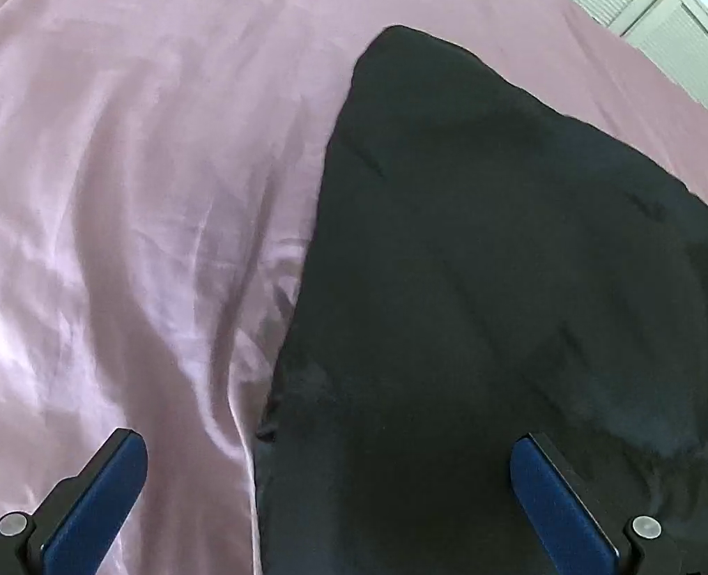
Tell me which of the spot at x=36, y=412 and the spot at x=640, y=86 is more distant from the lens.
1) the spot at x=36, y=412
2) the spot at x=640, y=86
2
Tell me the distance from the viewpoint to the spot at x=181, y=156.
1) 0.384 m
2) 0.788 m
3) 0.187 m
3
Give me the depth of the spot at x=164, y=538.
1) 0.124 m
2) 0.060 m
1
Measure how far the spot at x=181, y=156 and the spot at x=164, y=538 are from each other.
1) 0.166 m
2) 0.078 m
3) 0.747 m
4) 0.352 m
1
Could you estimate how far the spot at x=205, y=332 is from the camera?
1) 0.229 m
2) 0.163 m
2
